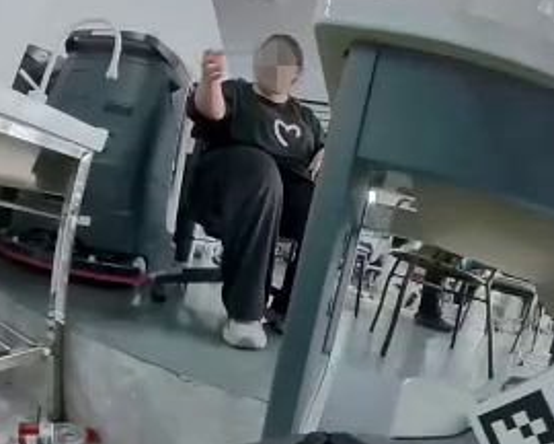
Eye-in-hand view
Query: How far is the seated person seen at (253, 202) from the spot at (230, 132) in mm? If something is missing from the image, reply none.
Result: It comes to 325 mm.
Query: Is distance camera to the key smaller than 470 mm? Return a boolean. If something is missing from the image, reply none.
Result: none
Query: The spot at (62, 257) nearer to the lens than the spot at (397, 313)? Return a boolean.
Result: true
